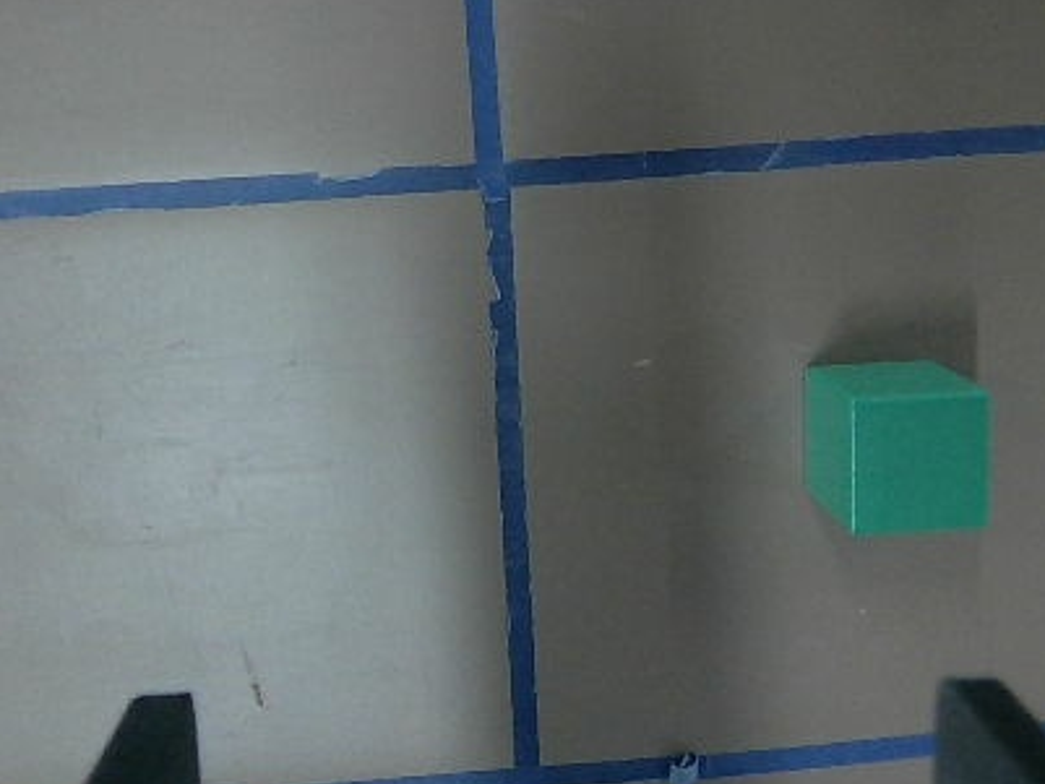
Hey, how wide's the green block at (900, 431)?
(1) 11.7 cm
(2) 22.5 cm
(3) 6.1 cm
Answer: (3) 6.1 cm
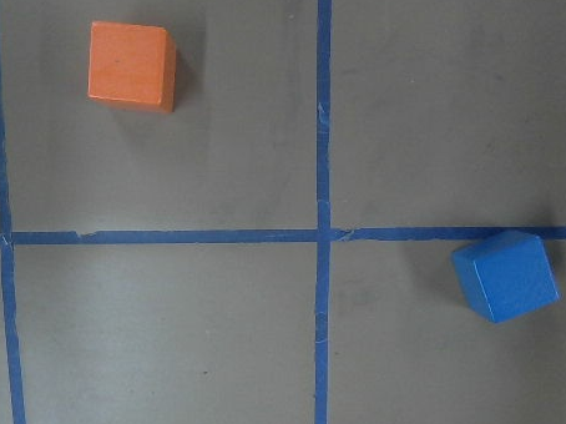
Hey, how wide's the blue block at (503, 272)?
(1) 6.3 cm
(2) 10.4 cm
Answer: (1) 6.3 cm
